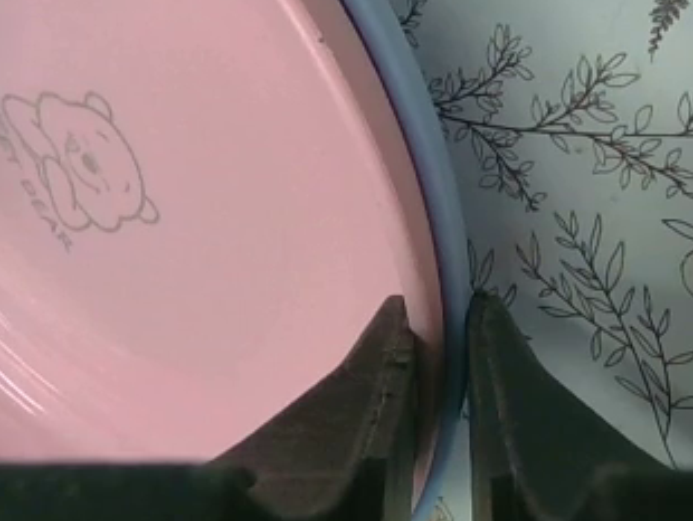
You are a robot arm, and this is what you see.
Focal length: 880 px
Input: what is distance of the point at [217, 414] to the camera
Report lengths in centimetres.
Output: That's 20.3 cm.
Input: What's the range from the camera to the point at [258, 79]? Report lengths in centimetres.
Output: The point at [258, 79] sits about 15.1 cm away.
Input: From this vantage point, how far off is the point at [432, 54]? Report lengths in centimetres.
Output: It's 17.3 cm away.
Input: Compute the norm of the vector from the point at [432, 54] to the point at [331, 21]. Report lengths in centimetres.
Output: About 6.9 cm, straight-line.
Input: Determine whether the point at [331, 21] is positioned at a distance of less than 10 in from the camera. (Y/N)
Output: Y
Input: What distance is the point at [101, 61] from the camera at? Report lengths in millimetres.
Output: Its depth is about 174 mm.
